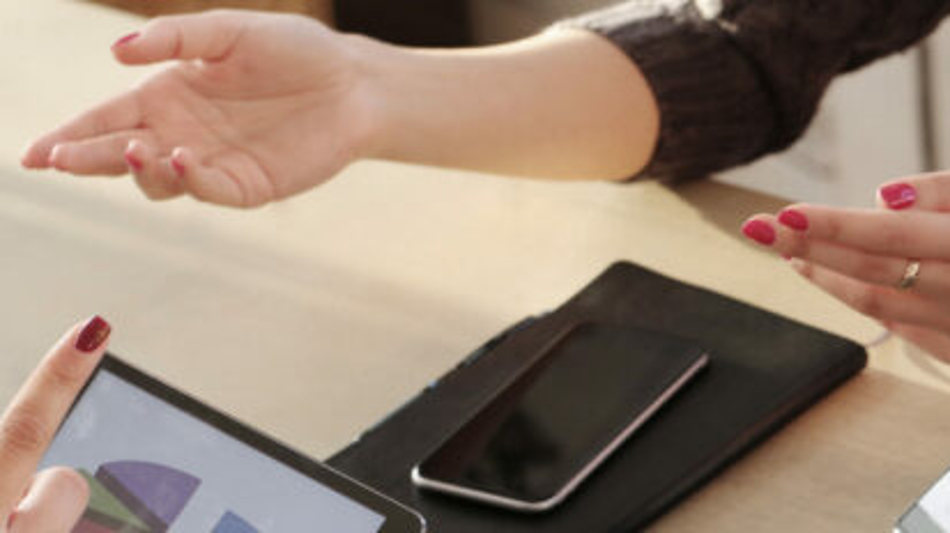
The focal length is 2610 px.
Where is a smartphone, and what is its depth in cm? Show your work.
Position in the image: (562, 416)
Edge pixels: (422, 488), (684, 338)
Size in the image = sqrt((684 - 422)^2 + (488 - 338)^2) = 302 px
Physical size: about 12.5 cm
Distance from the camera = focal length * physical size / size in the image = 2610 * 12.5 / 302 = 108.0 cm
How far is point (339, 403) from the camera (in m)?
1.14
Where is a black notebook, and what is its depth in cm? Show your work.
Position in the image: (642, 465)
Edge pixels: (412, 506), (849, 341)
Size in the image = sqrt((849 - 412)^2 + (506 - 341)^2) = 467 px
Physical size: about 19.6 cm
Distance from the camera = focal length * physical size / size in the image = 2610 * 19.6 / 467 = 109.5 cm
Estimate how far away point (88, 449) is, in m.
1.00
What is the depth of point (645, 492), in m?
1.06
